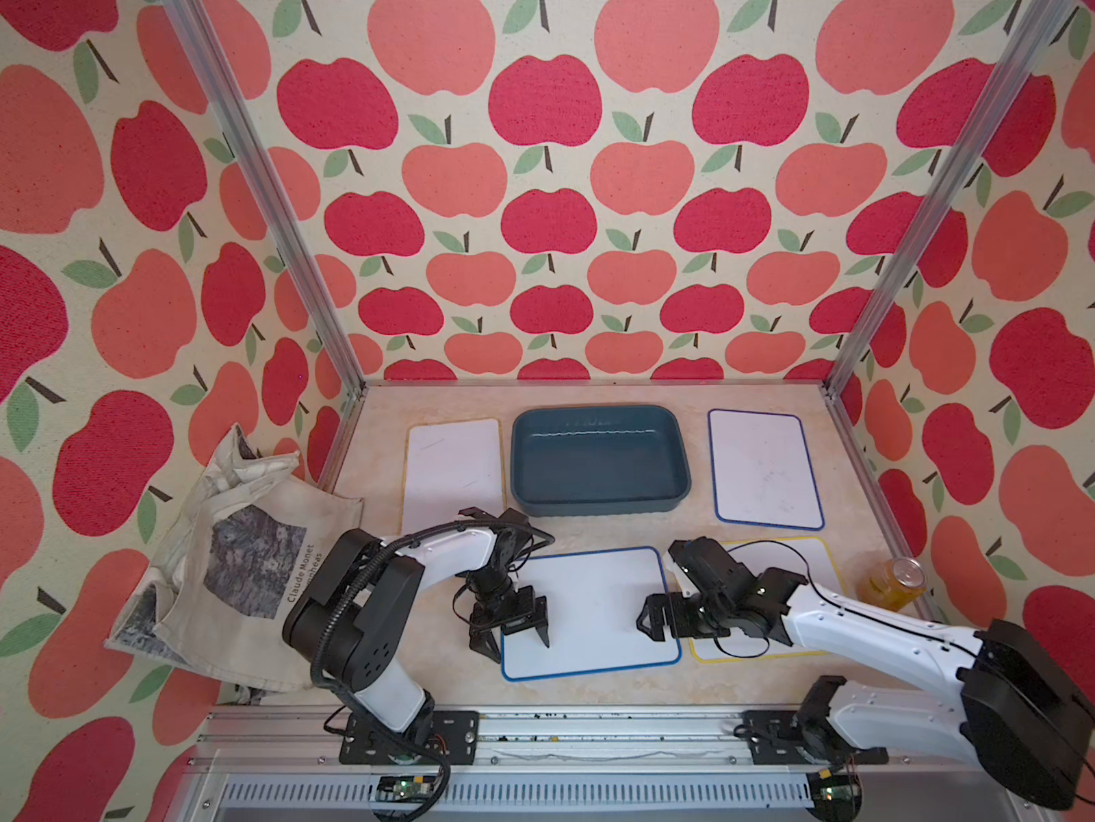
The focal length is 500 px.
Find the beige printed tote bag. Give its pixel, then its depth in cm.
(253, 540), 82.2 cm
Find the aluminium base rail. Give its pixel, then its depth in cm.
(229, 774), 72.9 cm
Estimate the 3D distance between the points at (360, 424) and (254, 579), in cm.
42.5
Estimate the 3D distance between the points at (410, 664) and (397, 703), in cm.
23.7
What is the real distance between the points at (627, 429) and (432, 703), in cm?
66.4
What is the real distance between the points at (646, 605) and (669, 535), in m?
0.223
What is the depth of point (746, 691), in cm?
80.0
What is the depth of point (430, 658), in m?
0.835
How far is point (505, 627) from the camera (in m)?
0.761
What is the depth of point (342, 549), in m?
0.496
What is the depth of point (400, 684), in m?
0.590
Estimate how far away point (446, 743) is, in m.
0.747
